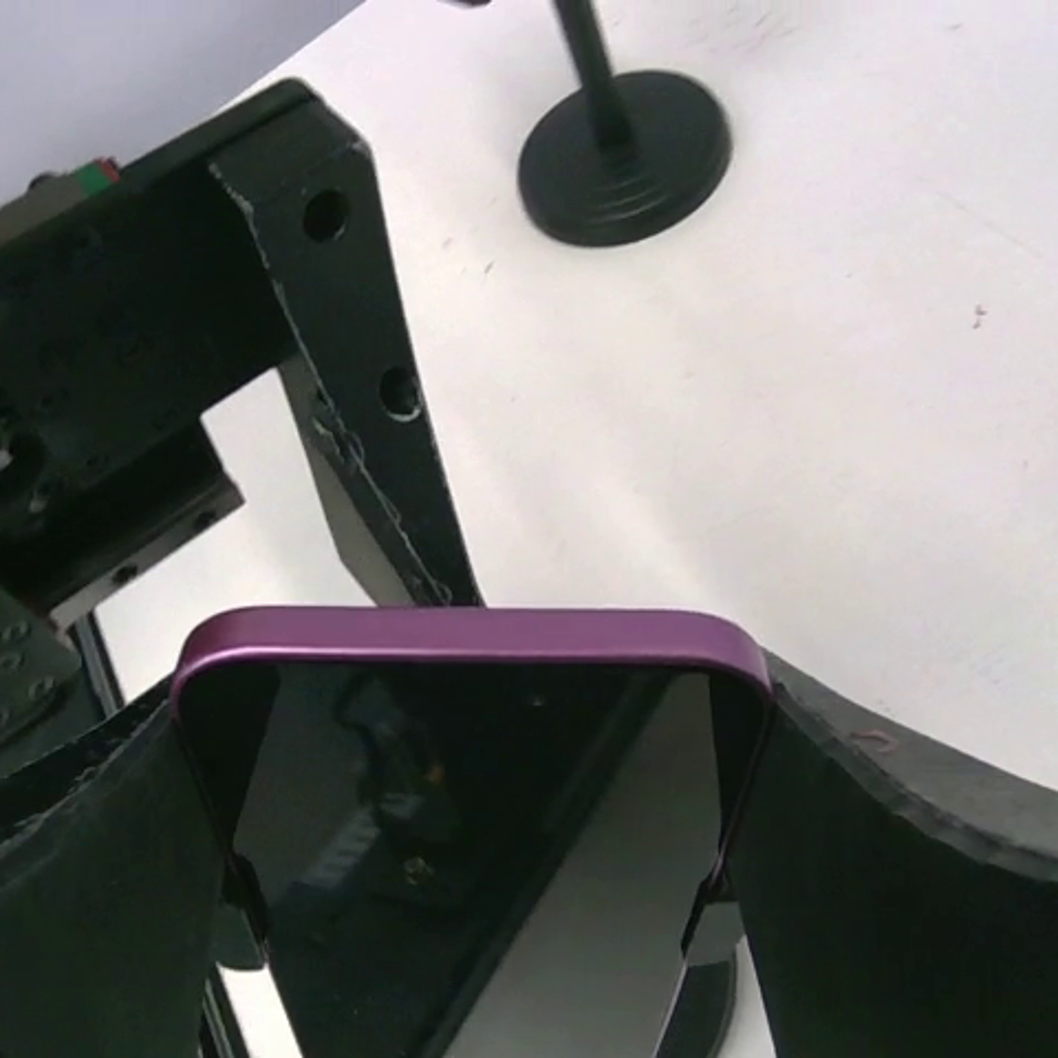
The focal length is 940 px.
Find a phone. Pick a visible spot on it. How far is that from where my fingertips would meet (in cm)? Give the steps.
Where the fingertips would meet: pixel (455, 634), depth: about 14.9 cm
Phone: pixel (477, 765), depth: about 11.0 cm
Forward = object depth - fingertip depth = 11.0 - 14.9 = -3.9 cm
Right of the fingertips: about 0.3 cm
Down from the fingertips: about 1.1 cm
Distance = sqrt(forward^2 + right^2 + down^2) = sqrt((-3.9)^2 + 0.3^2 + 1.1^2) = 4.1 cm
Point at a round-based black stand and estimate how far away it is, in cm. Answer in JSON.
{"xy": [627, 153], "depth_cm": 48.6}
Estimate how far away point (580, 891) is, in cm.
12.2
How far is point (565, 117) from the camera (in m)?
0.514
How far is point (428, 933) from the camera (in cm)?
12.6
